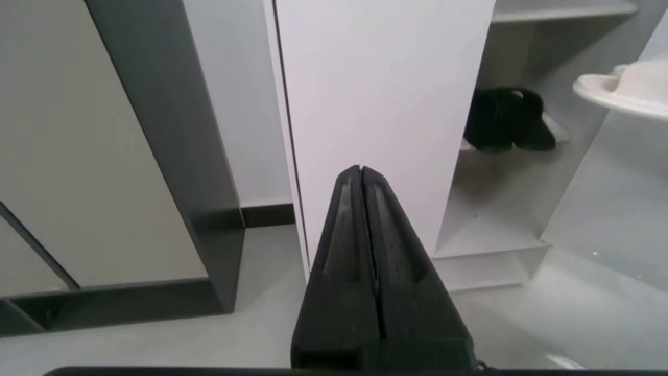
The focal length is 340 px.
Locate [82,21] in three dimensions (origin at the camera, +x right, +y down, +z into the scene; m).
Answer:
(-0.280, -0.193, 0.379)

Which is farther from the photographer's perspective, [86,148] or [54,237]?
[54,237]

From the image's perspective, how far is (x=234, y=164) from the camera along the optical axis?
85.7 cm

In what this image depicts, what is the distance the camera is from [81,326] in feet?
2.49

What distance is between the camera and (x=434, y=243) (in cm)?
67.6

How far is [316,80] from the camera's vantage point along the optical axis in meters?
0.45

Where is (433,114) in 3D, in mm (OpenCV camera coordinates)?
(145, -115, 495)

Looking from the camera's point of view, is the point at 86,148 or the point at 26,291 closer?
the point at 86,148

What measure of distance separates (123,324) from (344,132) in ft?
2.23

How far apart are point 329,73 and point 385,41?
0.08 meters

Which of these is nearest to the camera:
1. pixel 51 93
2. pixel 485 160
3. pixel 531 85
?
pixel 51 93

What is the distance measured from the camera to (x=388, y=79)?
1.494 ft

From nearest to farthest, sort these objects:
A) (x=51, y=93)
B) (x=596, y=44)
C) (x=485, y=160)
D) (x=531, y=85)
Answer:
(x=51, y=93) < (x=596, y=44) < (x=531, y=85) < (x=485, y=160)

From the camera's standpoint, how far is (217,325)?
0.77m

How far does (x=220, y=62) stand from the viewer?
27.53 inches

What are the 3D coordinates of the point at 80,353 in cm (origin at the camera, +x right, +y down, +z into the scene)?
(-54.4, 34.3, 72.9)

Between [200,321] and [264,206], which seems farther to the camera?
[264,206]

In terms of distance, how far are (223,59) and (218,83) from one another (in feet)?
0.18

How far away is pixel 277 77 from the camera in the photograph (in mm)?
437

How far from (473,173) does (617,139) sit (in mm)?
348

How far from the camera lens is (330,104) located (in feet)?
1.54

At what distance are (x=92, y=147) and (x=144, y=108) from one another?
3.92 inches

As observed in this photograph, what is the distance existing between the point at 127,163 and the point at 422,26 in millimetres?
449
